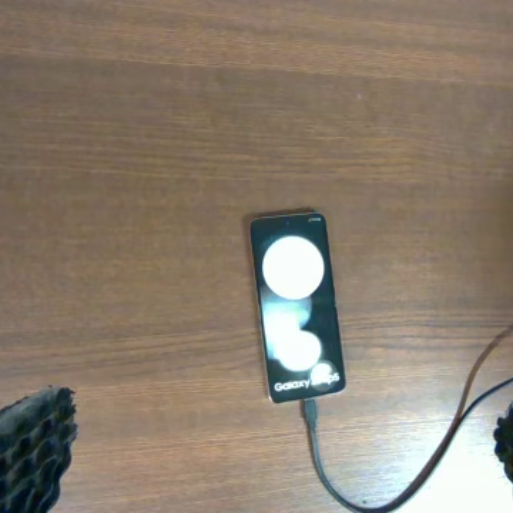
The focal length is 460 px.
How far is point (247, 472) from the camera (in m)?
0.401
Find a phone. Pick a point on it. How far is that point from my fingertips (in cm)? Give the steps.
Where the fingertips would meet: pixel (292, 421), depth ≈ 9.5 cm
Phone: pixel (294, 280), depth ≈ 41.9 cm
Forward = object depth - fingertip depth = 41.9 - 9.5 = 32.4 cm
Right of the fingertips ≈ -0.2 cm
Down from the fingertips ≈ -1.3 cm
Straight-line distance = √(forward² + right² + down²) = √(32.4² + (-0.2)² + (-1.3)²) = 32.4 cm
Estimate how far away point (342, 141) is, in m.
0.447
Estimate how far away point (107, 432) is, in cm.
37.9
